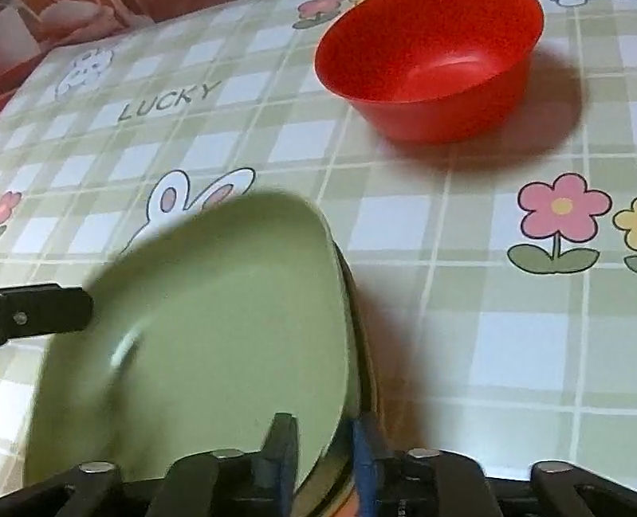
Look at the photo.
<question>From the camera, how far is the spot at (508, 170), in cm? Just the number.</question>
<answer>27.7</answer>
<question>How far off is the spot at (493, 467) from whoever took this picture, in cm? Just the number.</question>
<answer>19.9</answer>
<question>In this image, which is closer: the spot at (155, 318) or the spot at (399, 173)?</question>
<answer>spot at (155, 318)</answer>
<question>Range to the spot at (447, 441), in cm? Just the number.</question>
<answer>21.3</answer>
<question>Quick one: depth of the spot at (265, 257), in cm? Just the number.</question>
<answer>22.8</answer>
